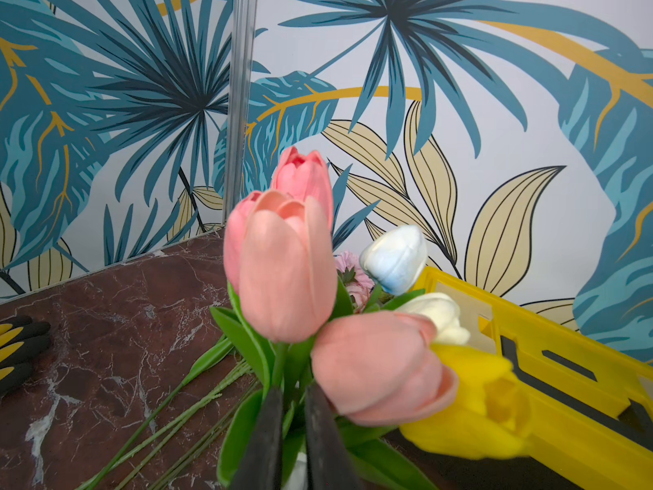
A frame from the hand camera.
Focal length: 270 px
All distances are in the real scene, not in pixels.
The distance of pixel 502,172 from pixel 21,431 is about 66 cm.
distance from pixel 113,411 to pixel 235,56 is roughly 63 cm
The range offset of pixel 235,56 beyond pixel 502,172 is 15 cm.
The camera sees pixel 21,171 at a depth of 37 cm.
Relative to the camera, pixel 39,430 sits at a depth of 28 cm.
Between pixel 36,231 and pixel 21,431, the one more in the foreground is pixel 21,431.
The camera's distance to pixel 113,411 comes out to 31 cm.
